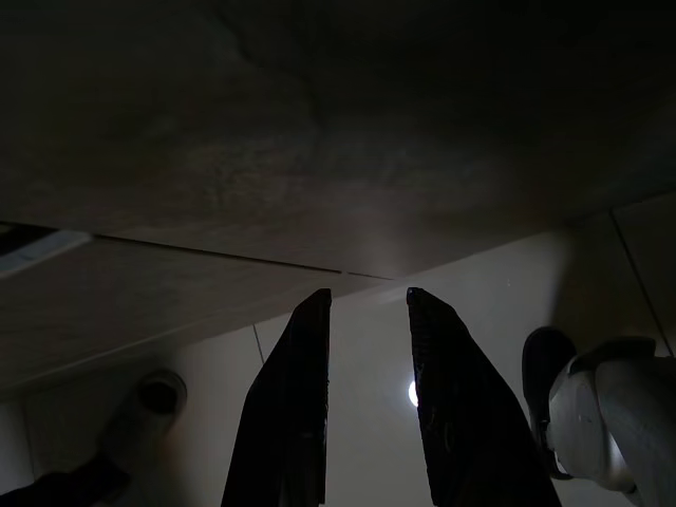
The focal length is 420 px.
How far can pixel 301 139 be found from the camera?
0.310 ft

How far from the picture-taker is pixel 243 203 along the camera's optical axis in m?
0.12

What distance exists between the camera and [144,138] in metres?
0.08

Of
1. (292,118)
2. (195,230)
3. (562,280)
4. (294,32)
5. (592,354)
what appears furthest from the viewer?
(562,280)

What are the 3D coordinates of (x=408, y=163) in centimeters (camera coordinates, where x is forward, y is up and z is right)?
(12.7, 2.9, 2.1)

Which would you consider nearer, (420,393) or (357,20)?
(357,20)

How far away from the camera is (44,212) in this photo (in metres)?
0.10

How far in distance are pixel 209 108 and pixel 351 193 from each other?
7.4cm

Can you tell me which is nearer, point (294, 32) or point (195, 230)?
point (294, 32)

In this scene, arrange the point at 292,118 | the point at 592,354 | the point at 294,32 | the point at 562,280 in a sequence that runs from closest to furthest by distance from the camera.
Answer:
the point at 294,32 → the point at 292,118 → the point at 592,354 → the point at 562,280

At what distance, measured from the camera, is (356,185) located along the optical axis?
135 millimetres

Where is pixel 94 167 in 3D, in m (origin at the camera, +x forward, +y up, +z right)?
(0.082, 0.018, -0.048)

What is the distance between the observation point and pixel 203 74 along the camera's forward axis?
6.4 cm

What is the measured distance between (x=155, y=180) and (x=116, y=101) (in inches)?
1.22

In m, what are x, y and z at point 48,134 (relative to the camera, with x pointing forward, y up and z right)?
(0.068, 0.020, -0.048)

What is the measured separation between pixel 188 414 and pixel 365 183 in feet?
2.47

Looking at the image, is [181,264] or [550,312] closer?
[181,264]

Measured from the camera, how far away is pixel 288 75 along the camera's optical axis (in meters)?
0.07

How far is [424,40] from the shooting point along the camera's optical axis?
0.07 m

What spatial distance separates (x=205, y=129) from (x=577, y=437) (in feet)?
1.10

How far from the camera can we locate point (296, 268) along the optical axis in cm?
25.5

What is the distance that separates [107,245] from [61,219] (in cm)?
2.5

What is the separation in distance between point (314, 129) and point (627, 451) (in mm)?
251
